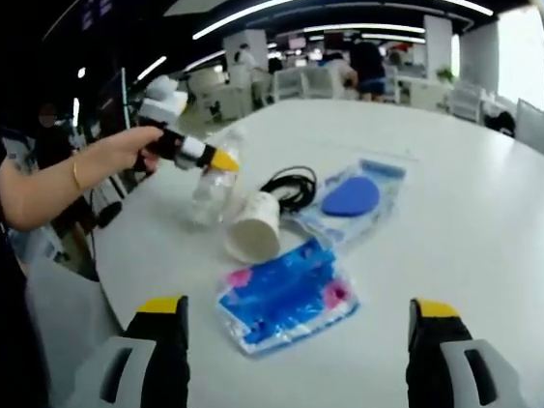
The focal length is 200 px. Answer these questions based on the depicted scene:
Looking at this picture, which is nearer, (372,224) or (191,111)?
(372,224)

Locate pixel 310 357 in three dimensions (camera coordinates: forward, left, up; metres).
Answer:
(0.154, -0.033, -0.147)

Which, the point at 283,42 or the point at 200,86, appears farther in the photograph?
the point at 200,86

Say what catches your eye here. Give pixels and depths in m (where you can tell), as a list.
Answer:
- white paper cup [255,227]: 0.232 m
- bottle [212,189]: 0.300 m
- black coiled cable [290,184]
- blue packet [287,298]: 0.191 m

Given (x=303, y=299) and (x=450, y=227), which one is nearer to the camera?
(x=303, y=299)

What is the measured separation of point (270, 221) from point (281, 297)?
0.281 ft

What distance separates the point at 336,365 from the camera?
14.0 cm

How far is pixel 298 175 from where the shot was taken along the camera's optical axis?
1.256 ft

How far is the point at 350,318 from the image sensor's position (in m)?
0.17

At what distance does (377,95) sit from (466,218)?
2596 mm

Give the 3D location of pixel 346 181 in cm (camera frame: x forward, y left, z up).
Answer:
(33.8, -12.9, 4.0)

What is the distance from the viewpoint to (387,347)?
13.8 cm

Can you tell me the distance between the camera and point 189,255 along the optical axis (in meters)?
0.29

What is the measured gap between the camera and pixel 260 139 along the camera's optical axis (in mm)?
616

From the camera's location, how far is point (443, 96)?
1810 millimetres

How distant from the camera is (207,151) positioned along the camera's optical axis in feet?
0.91

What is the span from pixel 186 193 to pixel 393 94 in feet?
9.68

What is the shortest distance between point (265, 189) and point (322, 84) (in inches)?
102.39
